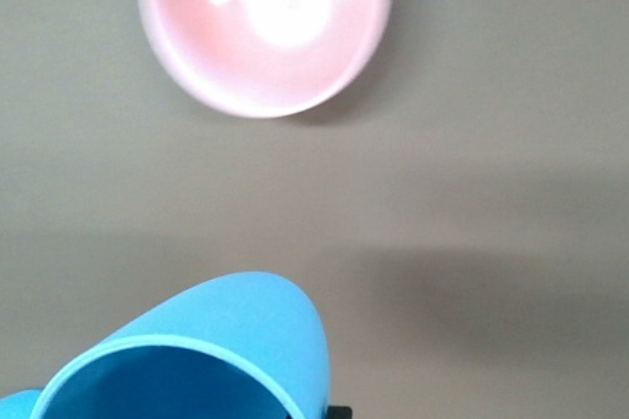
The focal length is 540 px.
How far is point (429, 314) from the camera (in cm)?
38.3
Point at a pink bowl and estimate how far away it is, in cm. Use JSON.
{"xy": [264, 6], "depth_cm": 33.0}
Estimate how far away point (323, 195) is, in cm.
36.9
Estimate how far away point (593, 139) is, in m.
0.341
